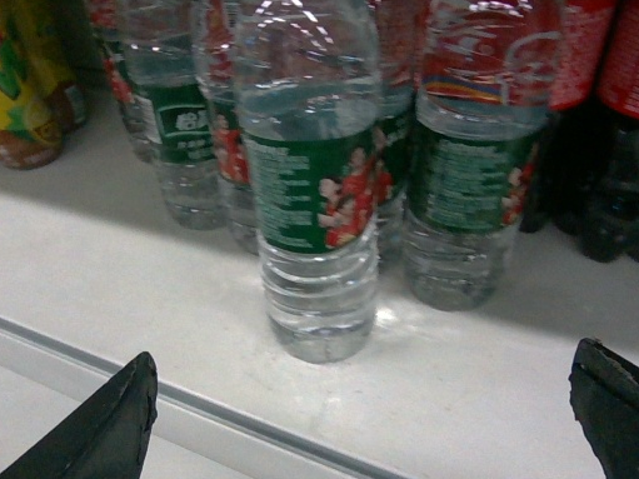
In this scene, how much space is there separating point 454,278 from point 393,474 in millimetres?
112

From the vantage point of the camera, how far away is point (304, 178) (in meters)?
0.195

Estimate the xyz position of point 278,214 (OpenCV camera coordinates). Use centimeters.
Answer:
(-1.7, -1.0, 20.8)

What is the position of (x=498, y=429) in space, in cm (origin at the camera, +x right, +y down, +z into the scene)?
(8.7, 9.3, 24.2)

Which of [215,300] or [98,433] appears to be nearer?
[98,433]

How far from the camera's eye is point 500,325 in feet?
0.957

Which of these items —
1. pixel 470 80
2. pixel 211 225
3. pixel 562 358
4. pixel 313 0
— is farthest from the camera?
pixel 211 225

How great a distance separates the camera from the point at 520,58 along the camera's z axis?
215 mm

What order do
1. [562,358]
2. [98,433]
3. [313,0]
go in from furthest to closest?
[562,358], [313,0], [98,433]

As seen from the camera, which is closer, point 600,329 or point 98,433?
point 98,433

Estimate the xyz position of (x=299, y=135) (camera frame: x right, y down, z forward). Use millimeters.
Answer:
(-7, -38, 185)

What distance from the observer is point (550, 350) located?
0.277m

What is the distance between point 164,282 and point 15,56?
24.7 centimetres

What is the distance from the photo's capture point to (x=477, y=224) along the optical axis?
0.257 metres

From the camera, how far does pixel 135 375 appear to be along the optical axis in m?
0.089

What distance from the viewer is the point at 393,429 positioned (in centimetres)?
24.5

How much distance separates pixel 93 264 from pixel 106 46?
17.3cm

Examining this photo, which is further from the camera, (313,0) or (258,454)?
(258,454)

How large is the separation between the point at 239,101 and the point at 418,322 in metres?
0.171

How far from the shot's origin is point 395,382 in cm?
26.6

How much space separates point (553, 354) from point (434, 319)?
67mm

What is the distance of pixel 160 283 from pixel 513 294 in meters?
0.229

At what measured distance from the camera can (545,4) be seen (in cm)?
20.8
